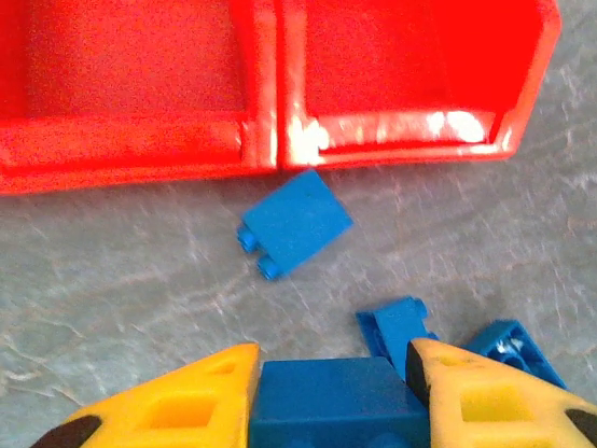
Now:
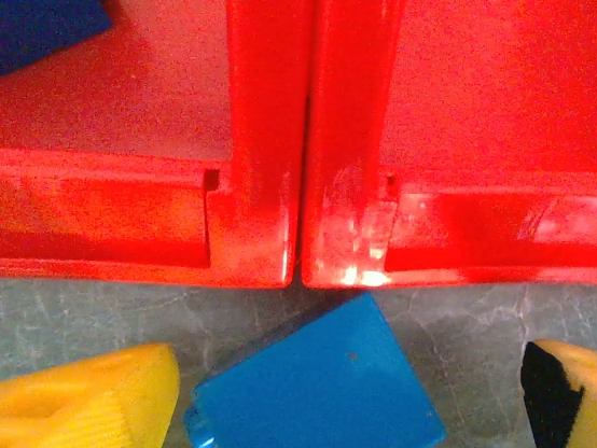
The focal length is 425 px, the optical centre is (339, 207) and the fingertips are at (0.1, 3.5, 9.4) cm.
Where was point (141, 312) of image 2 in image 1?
[197, 209]
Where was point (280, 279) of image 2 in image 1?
[274, 164]
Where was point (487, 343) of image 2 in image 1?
[379, 207]
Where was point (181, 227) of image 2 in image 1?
[229, 143]
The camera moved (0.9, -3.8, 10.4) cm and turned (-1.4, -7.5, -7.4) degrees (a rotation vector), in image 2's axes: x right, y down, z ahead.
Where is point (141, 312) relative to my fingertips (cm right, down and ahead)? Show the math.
Match in image 1: (197, 209)
Lens distortion: small
Without the rotation = (197, 209) rotated by (1.4, 7.5, 7.4) degrees = (258, 185)
Disparity in y = 185 - 312 = -127 px
Pixels from centre = 185 - 207 = -22 px
Depth = (focal length * move down - pixels from centre * move ahead) / disparity = (425 * (-3.8) - (-22) * 10.4) / (-127) = (-1615 - (-228.8)) / (-127) = -1386.2 / (-127) = 10.9 cm
Right of the camera = (x - centre x) * depth / focal length = (141 - 339) * 10.9 / 425 = -5.1 cm
Down from the camera = (y - centre y) * depth / focal length = (312 - 207) * 10.9 / 425 = 2.7 cm
Offset = (right, down, depth) - fingertips = (-5.1, 2.7, 10.9) - (0.1, 3.5, 9.4) = (-5.2, -0.8, 1.5) cm
If I closed now, would that point be between the fingertips? no
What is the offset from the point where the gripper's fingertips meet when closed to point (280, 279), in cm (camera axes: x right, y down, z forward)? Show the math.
Match in image 1: (274, 164)
Lens distortion: small
Without the rotation = (274, 164) rotated by (1.4, 7.5, 7.4) degrees = (337, 150)
Disparity in y = 150 - 279 = -129 px
Pixels from centre = 150 - 207 = -57 px
Depth = (focal length * move down - pixels from centre * move ahead) / disparity = (425 * (-3.8) - (-57) * 10.4) / (-129) = (-1615 - (-592.8)) / (-129) = -1022.2 / (-129) = 7.9 cm
Right of the camera = (x - centre x) * depth / focal length = (280 - 339) * 7.9 / 425 = -1.1 cm
Down from the camera = (y - centre y) * depth / focal length = (279 - 207) * 7.9 / 425 = 1.3 cm
Offset = (right, down, depth) - fingertips = (-1.1, 1.3, 7.9) - (0.1, 3.5, 9.4) = (-1.2, -2.2, -1.5) cm
If I closed now, would that point be between the fingertips? no
